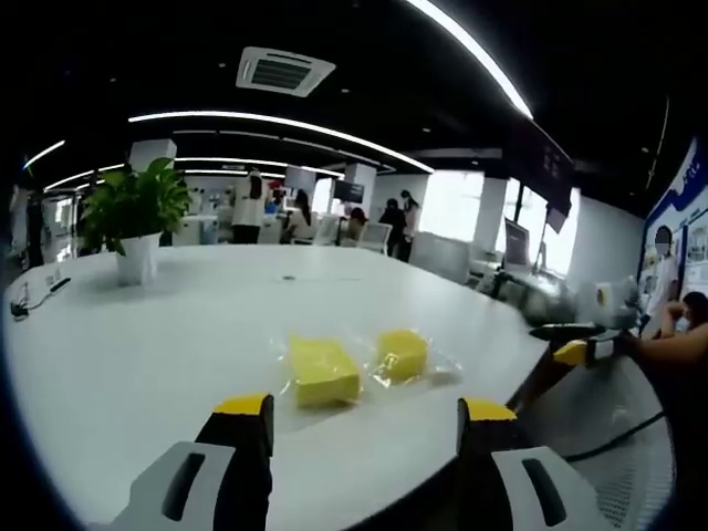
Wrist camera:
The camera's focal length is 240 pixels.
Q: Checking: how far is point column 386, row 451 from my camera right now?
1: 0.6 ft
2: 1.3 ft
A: 1
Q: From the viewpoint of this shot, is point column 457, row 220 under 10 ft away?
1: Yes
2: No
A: 2
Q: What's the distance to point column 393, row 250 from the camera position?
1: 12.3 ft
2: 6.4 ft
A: 1
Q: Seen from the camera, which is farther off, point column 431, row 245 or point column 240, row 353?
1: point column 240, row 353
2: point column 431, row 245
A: 2
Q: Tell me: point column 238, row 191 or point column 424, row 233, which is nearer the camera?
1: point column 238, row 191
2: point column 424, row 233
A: 2
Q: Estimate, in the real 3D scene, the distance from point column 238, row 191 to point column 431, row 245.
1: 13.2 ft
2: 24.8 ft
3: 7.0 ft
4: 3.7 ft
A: 3
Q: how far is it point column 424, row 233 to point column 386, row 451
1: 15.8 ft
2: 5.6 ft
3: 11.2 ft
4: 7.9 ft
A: 2
